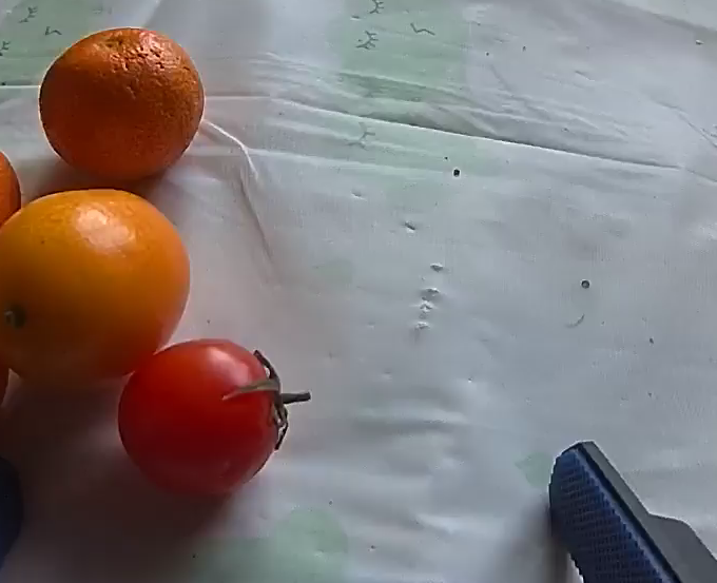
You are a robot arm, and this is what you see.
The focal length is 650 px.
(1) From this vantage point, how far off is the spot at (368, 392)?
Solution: Approximately 12.4cm.
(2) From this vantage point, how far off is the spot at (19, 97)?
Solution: Approximately 16.8cm.
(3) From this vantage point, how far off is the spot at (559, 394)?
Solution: Approximately 12.7cm.
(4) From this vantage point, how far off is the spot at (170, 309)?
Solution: Approximately 10.5cm.
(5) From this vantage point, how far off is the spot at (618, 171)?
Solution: Approximately 16.7cm.
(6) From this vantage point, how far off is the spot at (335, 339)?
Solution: Approximately 13.1cm.
